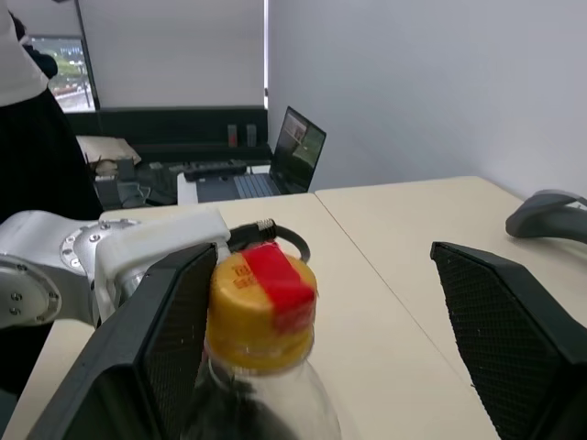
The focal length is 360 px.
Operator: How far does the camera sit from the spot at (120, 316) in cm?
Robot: 6.4 cm
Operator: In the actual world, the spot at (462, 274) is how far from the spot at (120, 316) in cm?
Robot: 7.6 cm
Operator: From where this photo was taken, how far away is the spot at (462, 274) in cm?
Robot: 8.7 cm
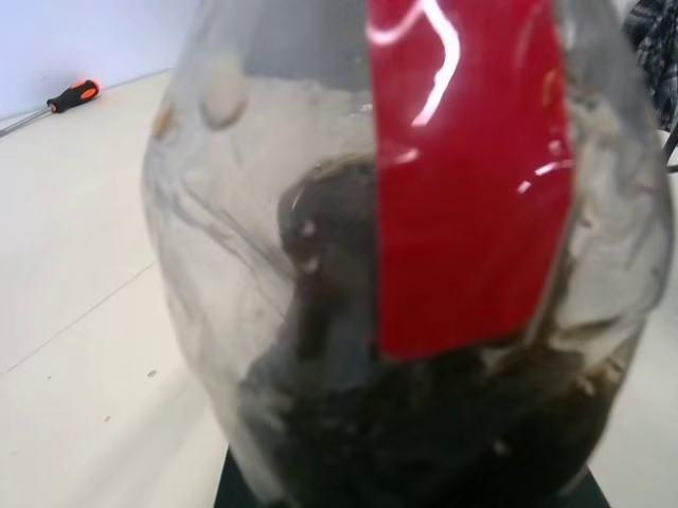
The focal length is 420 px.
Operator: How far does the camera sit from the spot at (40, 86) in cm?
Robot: 54.6 cm
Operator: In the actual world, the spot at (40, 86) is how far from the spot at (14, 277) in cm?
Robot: 38.8 cm
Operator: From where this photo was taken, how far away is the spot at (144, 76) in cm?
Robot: 68.5 cm
